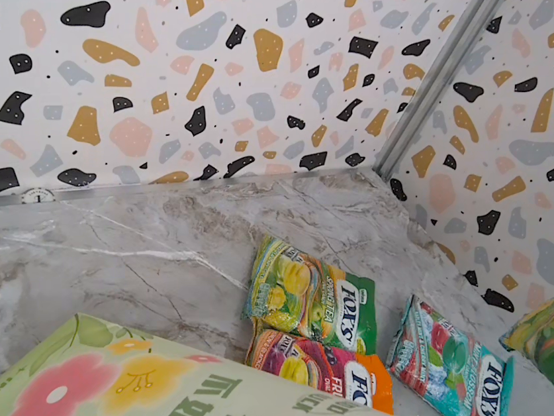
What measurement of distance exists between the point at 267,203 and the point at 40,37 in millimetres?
357

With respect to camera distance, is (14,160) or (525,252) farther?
(525,252)

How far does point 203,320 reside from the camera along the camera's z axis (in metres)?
0.48

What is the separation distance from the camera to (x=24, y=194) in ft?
1.69

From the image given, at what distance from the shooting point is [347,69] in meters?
0.68

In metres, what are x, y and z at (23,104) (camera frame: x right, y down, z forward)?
(-0.278, -0.105, 0.457)

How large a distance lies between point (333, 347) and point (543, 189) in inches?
15.99

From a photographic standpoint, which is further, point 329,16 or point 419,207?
point 419,207

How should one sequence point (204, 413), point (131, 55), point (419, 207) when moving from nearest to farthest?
point (204, 413) → point (131, 55) → point (419, 207)

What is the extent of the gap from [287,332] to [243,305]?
0.197 feet

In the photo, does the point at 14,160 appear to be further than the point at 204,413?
Yes

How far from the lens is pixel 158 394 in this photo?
0.651 ft

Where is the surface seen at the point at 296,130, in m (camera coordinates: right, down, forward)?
(0.025, -0.111, 0.709)

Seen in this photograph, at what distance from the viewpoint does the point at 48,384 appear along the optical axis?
0.814 feet

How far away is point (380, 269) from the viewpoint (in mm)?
654

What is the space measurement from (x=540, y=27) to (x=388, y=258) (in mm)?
361

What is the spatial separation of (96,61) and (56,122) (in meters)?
0.08

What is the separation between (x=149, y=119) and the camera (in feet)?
1.83

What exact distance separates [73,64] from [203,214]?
23.6 centimetres

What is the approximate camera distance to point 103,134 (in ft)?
1.75

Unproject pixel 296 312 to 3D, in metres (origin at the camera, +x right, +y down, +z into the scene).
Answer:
(0.019, 0.111, 0.499)

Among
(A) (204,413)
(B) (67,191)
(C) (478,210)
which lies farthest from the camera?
(C) (478,210)

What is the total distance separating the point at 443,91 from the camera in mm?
786
